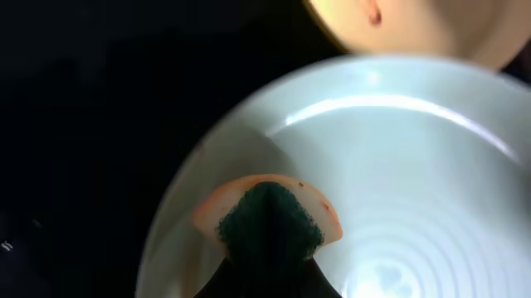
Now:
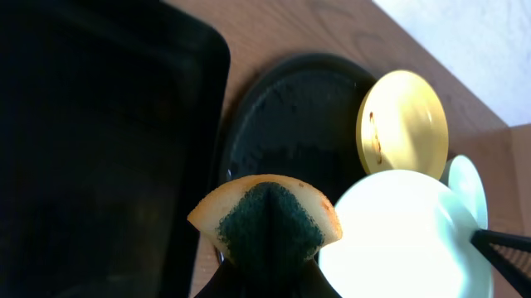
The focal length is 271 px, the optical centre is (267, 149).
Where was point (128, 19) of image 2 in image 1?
out of view
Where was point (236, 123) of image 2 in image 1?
out of view
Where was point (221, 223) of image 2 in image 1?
on the gripper
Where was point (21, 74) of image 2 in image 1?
out of view
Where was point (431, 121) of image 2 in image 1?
out of view
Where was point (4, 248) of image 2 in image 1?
out of view
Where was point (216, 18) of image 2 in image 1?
out of view
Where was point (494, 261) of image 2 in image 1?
out of view
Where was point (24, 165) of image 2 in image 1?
out of view
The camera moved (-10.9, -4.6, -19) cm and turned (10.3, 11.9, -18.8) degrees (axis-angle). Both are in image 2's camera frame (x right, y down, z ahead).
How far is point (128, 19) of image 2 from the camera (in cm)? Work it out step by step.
Match in image 1: out of view, so can't triangulate
Estimated depth ≈ 20.7 cm
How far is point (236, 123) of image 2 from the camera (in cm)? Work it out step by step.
Match in image 1: out of view, so can't triangulate
Estimated depth ≈ 25.2 cm
